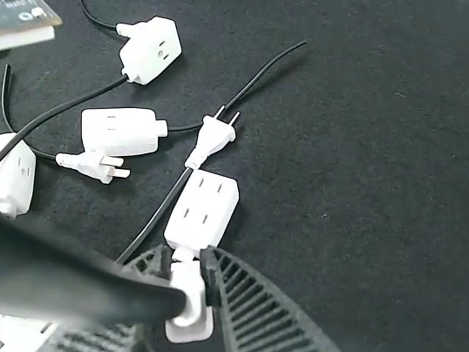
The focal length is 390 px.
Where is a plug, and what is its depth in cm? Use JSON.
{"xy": [96, 162], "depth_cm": 25.5}
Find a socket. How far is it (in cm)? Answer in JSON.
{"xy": [9, 174], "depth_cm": 24.7}
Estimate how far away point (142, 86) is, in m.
0.31
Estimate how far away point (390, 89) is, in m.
0.28
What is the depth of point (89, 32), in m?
0.35
